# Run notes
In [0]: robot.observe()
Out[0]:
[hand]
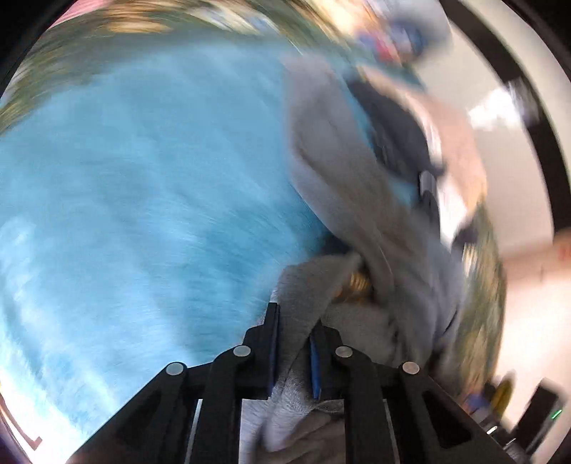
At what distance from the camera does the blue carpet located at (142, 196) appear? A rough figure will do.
The depth is 14 cm.

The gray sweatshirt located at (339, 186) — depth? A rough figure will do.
The depth is 24 cm.

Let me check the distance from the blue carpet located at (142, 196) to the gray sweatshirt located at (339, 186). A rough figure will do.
Approximately 20 cm.

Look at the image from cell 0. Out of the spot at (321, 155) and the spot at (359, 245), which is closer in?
The spot at (359, 245) is nearer the lens.

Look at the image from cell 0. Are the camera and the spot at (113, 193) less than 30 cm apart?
Yep.

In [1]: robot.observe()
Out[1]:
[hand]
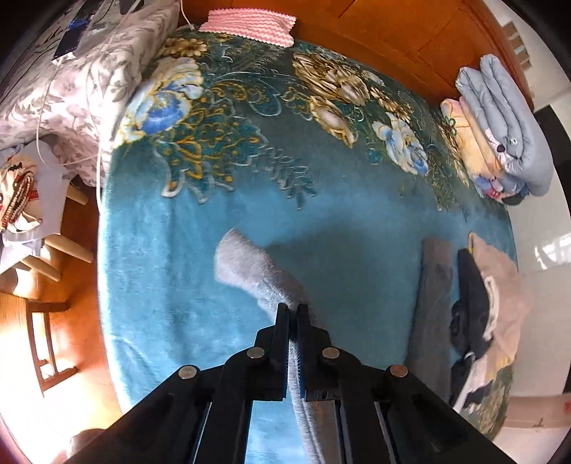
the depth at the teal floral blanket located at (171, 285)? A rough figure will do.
21 cm, roughly.

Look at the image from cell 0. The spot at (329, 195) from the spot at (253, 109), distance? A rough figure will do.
It's about 14 cm.

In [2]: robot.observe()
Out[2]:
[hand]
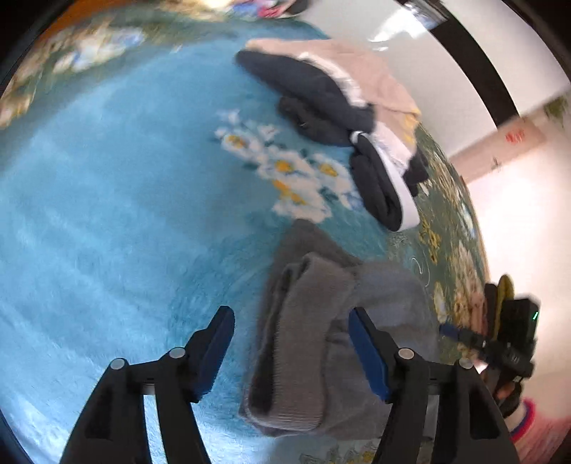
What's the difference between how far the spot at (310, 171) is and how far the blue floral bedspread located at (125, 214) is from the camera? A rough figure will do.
13 cm.

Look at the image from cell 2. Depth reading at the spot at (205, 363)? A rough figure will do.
Maybe 7 cm.

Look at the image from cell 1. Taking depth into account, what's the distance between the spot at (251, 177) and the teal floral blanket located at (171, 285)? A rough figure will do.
Around 16 cm, point to point.

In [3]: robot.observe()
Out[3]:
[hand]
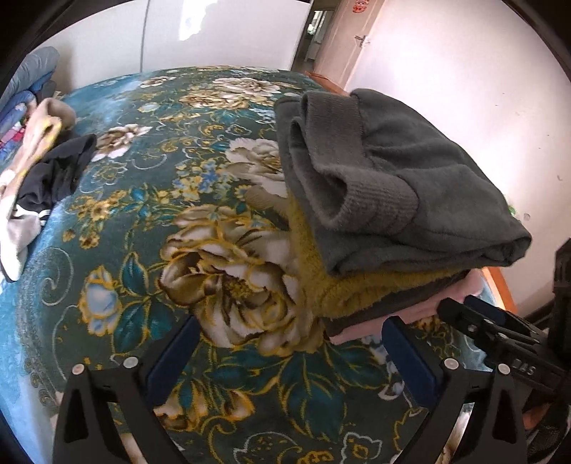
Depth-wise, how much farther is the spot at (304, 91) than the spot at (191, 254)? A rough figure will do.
by 47 cm

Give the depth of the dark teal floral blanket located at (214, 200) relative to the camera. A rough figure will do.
Roughly 30 cm.

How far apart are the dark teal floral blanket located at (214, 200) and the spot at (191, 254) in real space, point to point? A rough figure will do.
I get 10 cm.

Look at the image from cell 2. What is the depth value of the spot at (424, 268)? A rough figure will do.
Approximately 37 cm.

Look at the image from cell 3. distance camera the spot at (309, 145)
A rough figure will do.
It's roughly 13 cm from the lens.

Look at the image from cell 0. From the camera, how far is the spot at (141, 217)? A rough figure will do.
Looks like 14 cm.

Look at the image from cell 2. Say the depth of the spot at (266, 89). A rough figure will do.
It's about 30 cm away.

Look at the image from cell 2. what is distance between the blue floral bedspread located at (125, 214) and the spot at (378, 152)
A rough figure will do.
About 34 cm, straight-line.

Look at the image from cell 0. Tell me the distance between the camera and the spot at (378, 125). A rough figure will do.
It's roughly 32 cm from the lens.

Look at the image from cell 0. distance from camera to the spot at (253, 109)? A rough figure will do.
That's 22 cm.

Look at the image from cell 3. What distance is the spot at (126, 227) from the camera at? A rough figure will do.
Its depth is about 24 cm.

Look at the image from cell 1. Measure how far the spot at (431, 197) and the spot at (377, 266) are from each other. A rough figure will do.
My estimate is 28 cm.

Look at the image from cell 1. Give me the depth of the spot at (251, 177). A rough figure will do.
Around 27 cm.

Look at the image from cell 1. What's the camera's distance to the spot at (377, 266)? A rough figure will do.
32 cm, roughly.

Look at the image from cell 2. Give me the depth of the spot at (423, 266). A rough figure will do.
Approximately 37 cm.

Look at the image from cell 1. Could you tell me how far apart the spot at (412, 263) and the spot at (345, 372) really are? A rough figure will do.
They're about 35 cm apart.

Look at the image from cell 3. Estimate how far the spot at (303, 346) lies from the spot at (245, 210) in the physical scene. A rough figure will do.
They're about 20 cm apart.

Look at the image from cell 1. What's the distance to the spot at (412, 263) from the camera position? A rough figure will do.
Roughly 36 cm from the viewpoint.

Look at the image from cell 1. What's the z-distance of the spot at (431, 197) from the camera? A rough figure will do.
44 cm, roughly.

